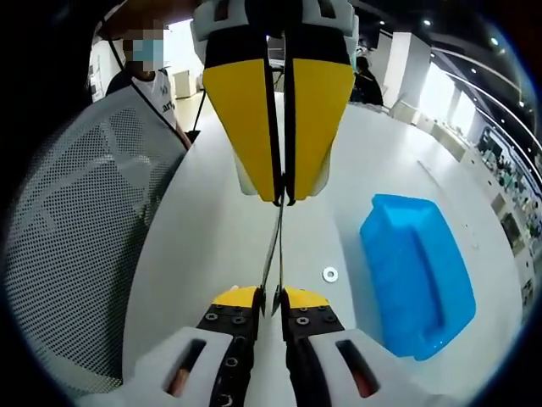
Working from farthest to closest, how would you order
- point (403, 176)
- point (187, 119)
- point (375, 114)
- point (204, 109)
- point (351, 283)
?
point (204, 109)
point (187, 119)
point (375, 114)
point (403, 176)
point (351, 283)

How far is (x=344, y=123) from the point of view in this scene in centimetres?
45.6

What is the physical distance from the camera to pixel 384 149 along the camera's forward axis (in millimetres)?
374

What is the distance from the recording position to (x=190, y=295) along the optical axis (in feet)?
0.436

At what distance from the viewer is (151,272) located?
5.46 inches

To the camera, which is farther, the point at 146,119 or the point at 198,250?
the point at 146,119

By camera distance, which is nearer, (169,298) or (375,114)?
(169,298)

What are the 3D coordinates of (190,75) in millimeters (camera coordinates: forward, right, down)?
(2814, -1809, -2890)

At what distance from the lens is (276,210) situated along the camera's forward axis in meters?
0.208

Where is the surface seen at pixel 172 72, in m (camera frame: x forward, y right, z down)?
(2.575, -2.165, -2.902)

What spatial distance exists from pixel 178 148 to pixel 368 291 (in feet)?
1.131

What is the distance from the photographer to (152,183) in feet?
0.701

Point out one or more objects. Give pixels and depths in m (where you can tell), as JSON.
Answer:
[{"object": "table", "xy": [212, 246], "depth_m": 0.169}, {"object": "tweezers", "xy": [272, 252]}, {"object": "seemingly empty blue container", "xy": [406, 255], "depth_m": 0.173}]

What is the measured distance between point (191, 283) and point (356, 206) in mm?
217

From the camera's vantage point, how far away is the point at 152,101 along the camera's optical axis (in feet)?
0.644

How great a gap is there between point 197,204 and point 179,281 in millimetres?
97

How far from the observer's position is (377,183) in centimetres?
26.8

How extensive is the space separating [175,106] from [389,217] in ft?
12.939
